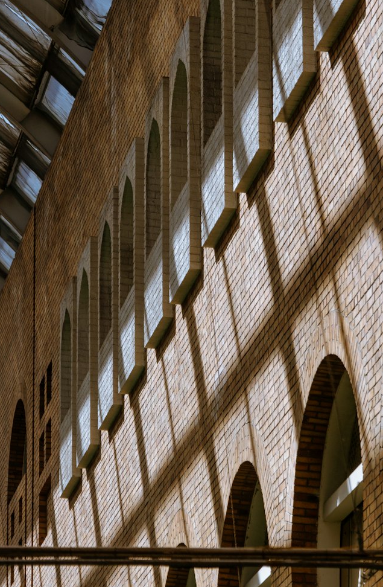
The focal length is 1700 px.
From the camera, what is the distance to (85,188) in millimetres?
27472

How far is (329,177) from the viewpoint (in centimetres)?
1480

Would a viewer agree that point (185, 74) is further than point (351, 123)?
Yes

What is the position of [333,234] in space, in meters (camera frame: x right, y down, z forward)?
(1.22, -0.51, 14.61)

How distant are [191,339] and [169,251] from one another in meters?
1.43

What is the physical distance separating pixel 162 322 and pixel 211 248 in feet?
6.32

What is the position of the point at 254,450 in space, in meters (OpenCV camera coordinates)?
(0.63, 1.56, 16.86)

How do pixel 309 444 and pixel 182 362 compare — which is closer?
pixel 309 444

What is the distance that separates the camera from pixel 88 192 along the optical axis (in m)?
27.2

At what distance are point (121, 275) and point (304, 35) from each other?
29.1ft

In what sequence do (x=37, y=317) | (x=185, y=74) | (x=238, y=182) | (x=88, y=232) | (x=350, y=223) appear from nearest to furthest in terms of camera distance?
(x=350, y=223) < (x=238, y=182) < (x=185, y=74) < (x=88, y=232) < (x=37, y=317)

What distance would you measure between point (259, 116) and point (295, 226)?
149cm

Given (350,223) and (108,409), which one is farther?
(108,409)

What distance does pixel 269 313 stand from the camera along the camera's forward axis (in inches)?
649

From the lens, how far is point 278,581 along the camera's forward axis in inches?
621

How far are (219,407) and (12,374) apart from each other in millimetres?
17223

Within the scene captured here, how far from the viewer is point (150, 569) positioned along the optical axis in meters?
21.3

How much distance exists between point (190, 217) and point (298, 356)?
4.24 meters

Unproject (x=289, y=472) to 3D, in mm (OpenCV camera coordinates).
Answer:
(906, 1648, 15631)

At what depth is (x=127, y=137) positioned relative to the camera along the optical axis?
952 inches

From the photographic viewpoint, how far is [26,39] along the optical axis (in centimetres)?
3136

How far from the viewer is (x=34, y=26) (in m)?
30.9

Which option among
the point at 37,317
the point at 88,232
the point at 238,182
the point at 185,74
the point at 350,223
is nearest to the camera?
the point at 350,223
